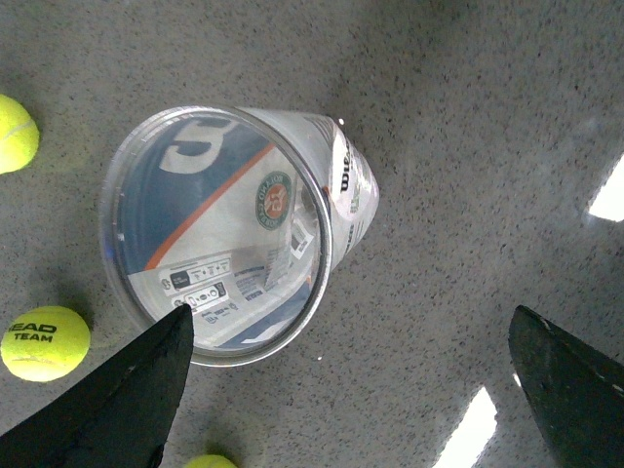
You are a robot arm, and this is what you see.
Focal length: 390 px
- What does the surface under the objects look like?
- dark grey with speckles
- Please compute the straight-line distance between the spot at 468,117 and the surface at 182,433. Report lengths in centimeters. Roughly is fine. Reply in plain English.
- A string stretched from the spot at 468,117 to the surface at 182,433 would measure 37 centimeters.
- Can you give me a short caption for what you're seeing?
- A clear tennis ball can lies on a speckled grey surface with yellow tennis balls nearby.
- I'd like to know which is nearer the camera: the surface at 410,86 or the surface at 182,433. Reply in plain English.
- When the surface at 410,86 and the surface at 182,433 are compared by distance to the camera, the closer is the surface at 410,86.
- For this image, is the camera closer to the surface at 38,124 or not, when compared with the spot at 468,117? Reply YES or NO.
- NO.
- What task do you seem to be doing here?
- picking up tennis gear
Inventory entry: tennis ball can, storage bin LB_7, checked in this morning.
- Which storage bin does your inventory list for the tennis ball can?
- The tennis ball can is listed under storage bin LB_7.
